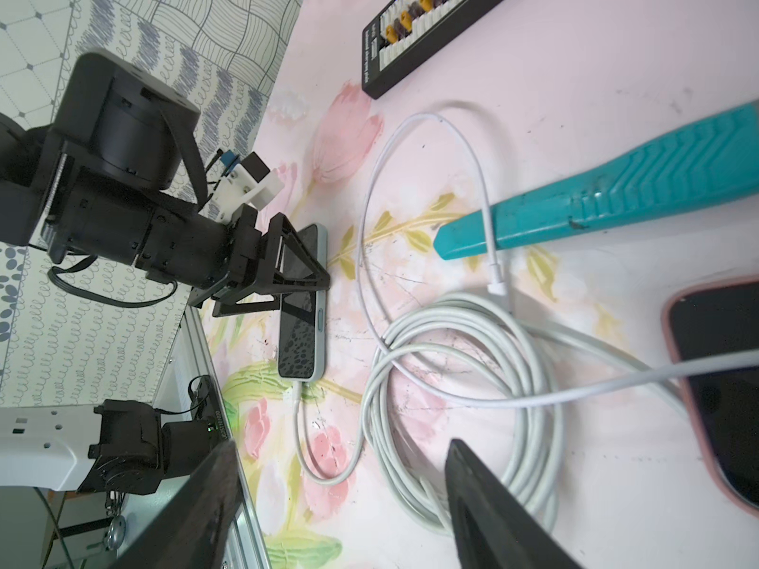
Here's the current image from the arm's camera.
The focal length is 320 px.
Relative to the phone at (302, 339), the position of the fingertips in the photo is lower.
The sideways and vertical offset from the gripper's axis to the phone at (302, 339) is 3.6 centimetres left and 10.5 centimetres down.
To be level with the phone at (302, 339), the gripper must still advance 19.5 centimetres.
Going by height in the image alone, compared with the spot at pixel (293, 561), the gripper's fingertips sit higher.
